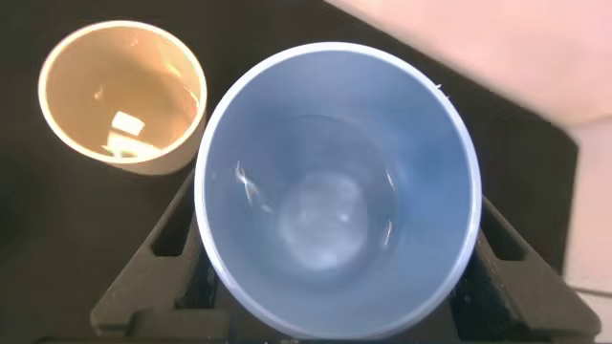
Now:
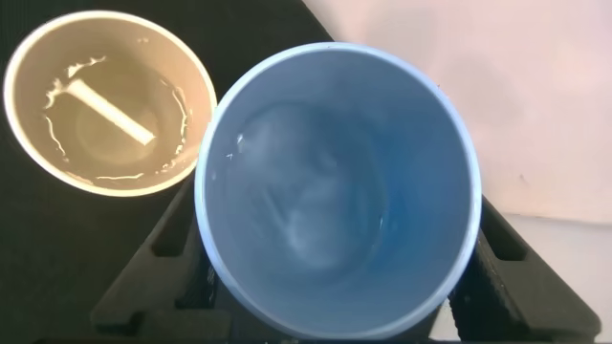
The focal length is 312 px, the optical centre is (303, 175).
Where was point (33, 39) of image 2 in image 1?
[51, 59]
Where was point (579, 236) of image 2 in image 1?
out of view
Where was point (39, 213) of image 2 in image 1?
[122, 221]
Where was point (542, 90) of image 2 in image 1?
out of view
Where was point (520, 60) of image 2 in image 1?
out of view
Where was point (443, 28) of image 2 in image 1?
out of view
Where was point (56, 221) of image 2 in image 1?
[135, 225]
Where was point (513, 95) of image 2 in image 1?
out of view
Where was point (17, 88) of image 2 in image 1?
[50, 98]
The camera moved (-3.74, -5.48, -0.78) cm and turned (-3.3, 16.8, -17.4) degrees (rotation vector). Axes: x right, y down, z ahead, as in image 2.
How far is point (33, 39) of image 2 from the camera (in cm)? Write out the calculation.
In image 1: (51, 59)
Lens distortion: small
Without the rotation = (51, 59) rotated by (3.3, -16.8, 17.4) degrees = (-90, -124)
Disparity in y = -124 - 39 = -163 px
Pixels from centre = -124 - 175 = -299 px
Depth = (focal length × move down - pixels from centre × move ahead) / disparity = (312 × (-5.48) - (-299) × (-0.78)) / (-163) = (-1709.76 - 233.22) / (-163) = -1942.98 / (-163) = 11.9 cm
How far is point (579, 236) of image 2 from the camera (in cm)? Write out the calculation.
In image 1: out of view, so can't triangulate
Estimated depth ≈ 36.9 cm
